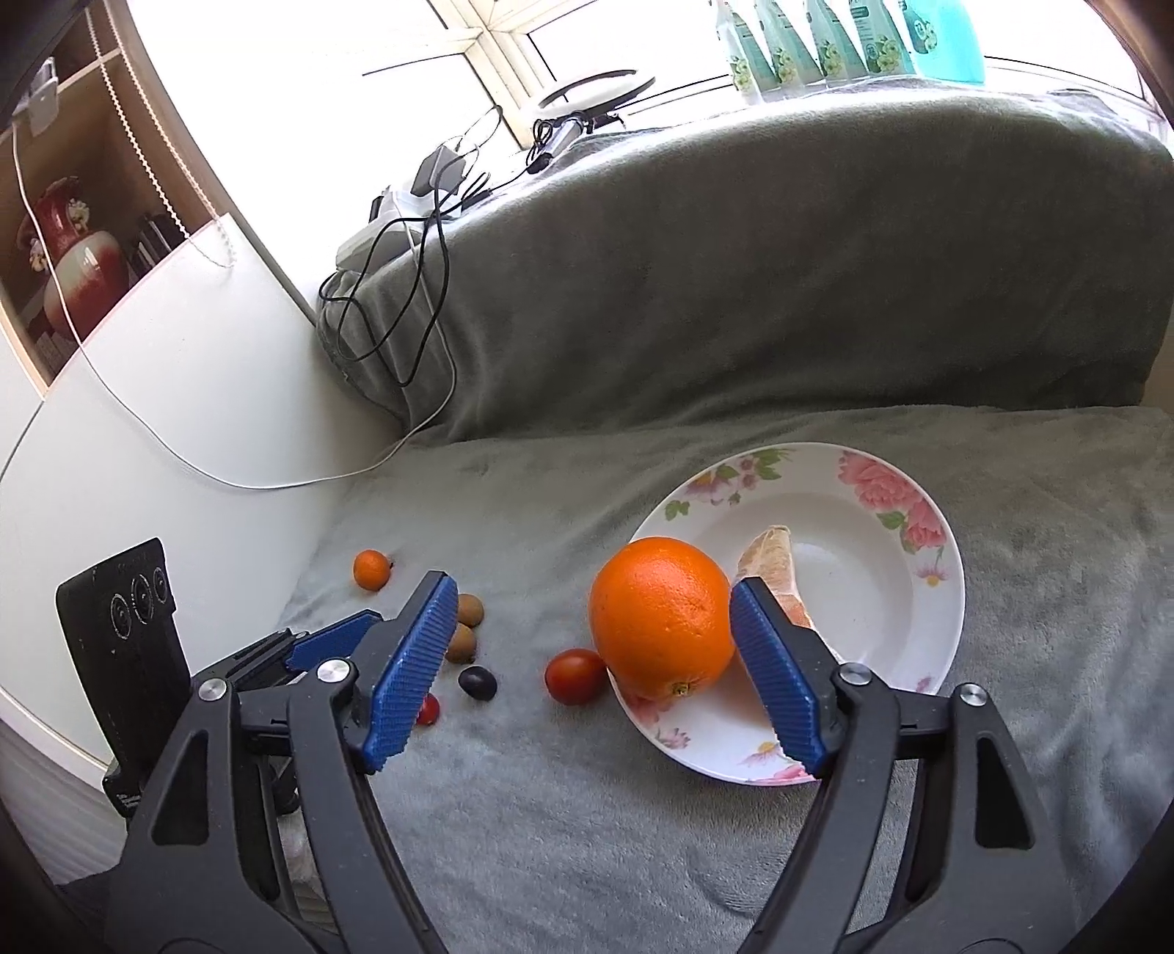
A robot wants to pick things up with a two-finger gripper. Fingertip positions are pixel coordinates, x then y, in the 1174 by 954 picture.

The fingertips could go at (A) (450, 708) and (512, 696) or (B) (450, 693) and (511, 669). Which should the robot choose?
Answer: B

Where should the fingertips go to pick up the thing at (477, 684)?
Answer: [[465, 712], [494, 655]]

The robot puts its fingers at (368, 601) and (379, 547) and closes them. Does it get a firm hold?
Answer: Yes

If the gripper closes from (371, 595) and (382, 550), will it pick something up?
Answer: Yes

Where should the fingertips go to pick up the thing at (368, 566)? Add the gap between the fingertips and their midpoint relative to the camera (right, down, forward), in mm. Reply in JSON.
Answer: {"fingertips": [[357, 598], [391, 548]], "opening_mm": 57, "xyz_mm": [-196, 100, 370]}

